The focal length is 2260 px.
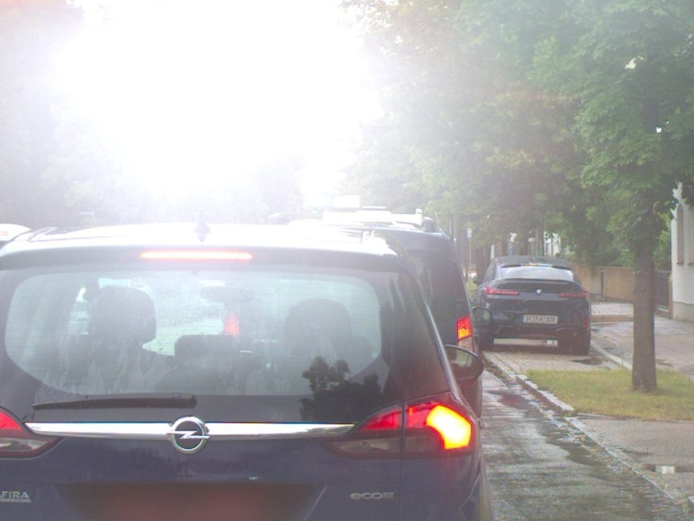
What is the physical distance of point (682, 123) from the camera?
25831mm

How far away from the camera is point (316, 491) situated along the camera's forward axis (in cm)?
625

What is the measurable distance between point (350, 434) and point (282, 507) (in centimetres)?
28

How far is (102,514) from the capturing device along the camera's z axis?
247 inches

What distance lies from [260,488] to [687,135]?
728 inches

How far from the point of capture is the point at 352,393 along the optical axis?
20.8 ft

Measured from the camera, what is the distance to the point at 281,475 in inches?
246

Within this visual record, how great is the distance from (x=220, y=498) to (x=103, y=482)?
331 mm

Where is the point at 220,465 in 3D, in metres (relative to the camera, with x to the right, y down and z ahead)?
(-0.35, 0.56, 6.26)

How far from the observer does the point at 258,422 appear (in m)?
6.26

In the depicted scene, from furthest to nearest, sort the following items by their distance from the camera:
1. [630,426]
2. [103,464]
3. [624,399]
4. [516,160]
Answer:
[516,160] > [624,399] > [630,426] > [103,464]

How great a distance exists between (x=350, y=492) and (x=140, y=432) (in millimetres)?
604

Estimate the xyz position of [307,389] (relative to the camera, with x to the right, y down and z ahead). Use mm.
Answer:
(-113, 367, 6443)

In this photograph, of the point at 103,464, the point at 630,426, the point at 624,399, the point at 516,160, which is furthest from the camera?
the point at 516,160

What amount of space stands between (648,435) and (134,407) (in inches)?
555

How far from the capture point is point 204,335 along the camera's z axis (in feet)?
20.6

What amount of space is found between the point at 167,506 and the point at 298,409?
45cm

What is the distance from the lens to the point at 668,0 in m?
22.5

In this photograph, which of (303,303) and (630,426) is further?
(630,426)

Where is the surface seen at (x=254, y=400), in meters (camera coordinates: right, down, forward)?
(-0.26, 0.39, 6.28)

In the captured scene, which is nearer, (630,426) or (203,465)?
(203,465)

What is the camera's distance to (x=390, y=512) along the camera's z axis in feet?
20.6
